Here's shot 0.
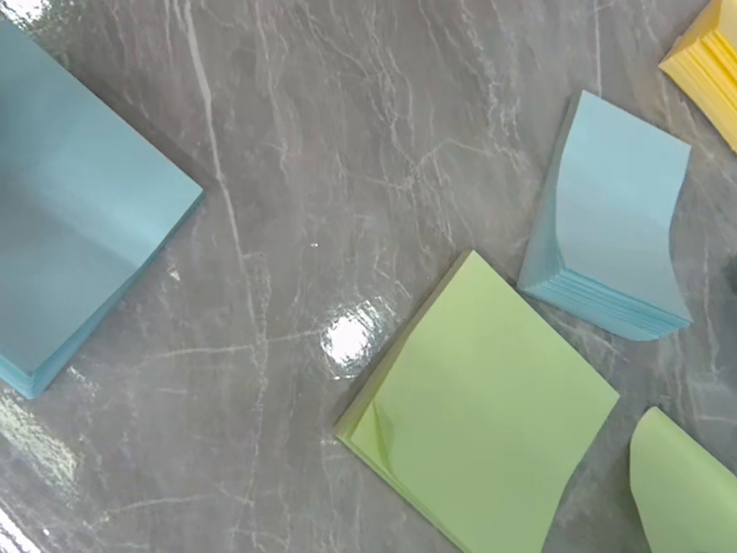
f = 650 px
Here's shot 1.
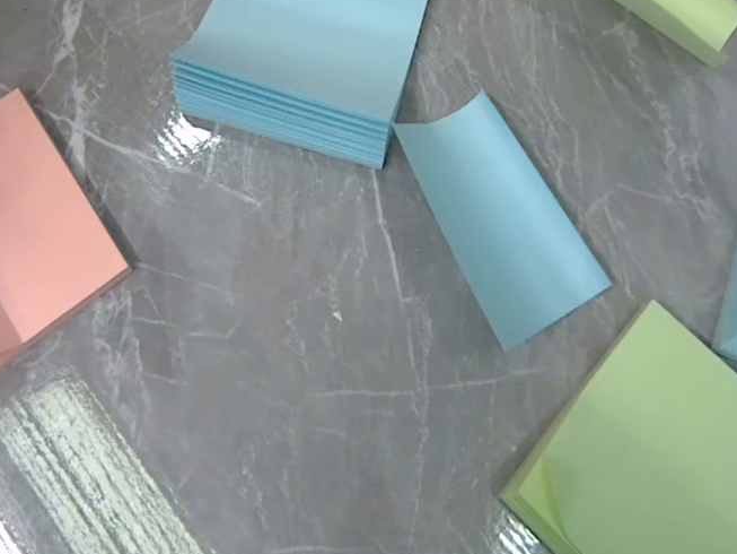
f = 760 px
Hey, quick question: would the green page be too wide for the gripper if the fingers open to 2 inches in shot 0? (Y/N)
Y
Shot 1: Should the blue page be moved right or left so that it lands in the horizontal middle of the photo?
left
